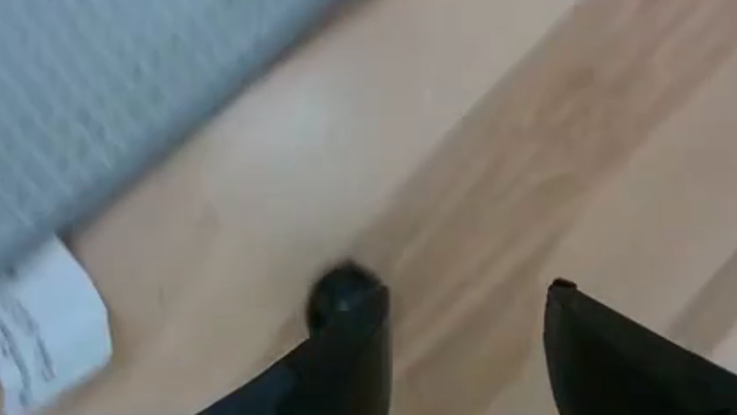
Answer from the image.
How far away from the viewer does the spot at pixel (365, 273) sit?
172 millimetres
Could you estimate how much farther the spot at pixel (200, 403) is from the camera than the spot at pixel (348, 356)?
98 millimetres
depth of the spot at pixel (245, 188)
175 millimetres
How far is the spot at pixel (25, 77) from where the picture was taken?
170 millimetres
Tell me how far into the scene the spot at pixel (487, 11) sits, measured from the camera.
175 millimetres
Depth reading at the spot at pixel (487, 412)?
170 millimetres
Let me check the distance from the spot at pixel (200, 403) to the spot at pixel (245, 188).
67 millimetres
